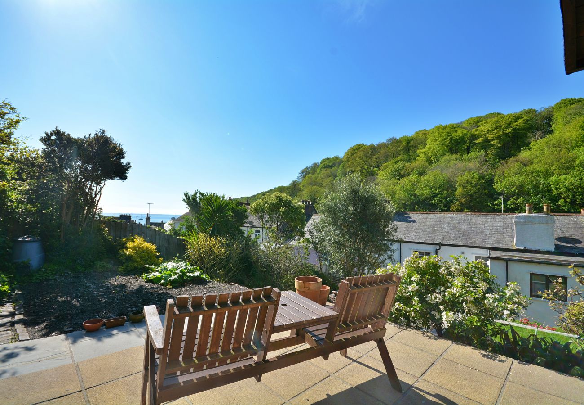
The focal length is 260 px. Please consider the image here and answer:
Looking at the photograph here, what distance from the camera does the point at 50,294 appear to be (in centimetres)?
456

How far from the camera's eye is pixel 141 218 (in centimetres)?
1549

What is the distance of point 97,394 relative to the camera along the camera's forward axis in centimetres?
195

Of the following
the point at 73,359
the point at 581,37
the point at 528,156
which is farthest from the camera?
the point at 528,156

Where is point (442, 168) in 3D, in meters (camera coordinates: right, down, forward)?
(17.87, -4.03, 30.70)

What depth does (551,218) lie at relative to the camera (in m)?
10.8

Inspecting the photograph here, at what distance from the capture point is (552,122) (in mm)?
33406

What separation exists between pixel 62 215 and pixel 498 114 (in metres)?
50.2

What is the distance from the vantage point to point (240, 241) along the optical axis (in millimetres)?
8344

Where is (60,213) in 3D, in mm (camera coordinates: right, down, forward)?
(-6351, 314, 7082)

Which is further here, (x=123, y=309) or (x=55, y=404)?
(x=123, y=309)

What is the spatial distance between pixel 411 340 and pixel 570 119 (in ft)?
137

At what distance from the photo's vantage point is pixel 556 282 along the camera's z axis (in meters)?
4.12

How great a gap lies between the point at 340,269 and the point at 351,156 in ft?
128

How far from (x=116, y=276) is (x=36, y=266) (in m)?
1.75

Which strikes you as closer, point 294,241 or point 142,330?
point 142,330

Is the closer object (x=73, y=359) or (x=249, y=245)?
(x=73, y=359)

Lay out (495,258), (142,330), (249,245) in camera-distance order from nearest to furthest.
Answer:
(142,330), (249,245), (495,258)

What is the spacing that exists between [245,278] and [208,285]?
6.65 feet

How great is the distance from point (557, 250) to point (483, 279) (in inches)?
422

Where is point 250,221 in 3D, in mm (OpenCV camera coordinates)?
(-4488, 2014, 27891)

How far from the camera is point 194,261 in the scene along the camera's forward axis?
7367 mm

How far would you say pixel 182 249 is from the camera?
30.8 feet
